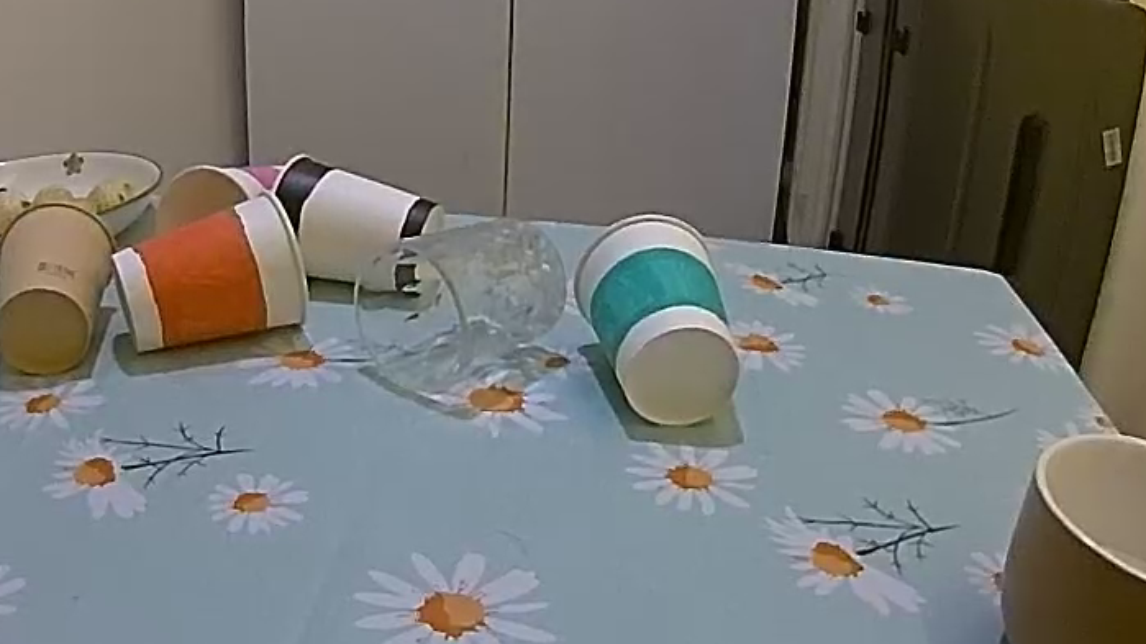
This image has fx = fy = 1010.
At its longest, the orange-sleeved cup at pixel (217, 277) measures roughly 4 in.
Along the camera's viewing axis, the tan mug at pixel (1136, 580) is 10 in out.
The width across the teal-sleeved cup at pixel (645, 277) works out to 2 in.
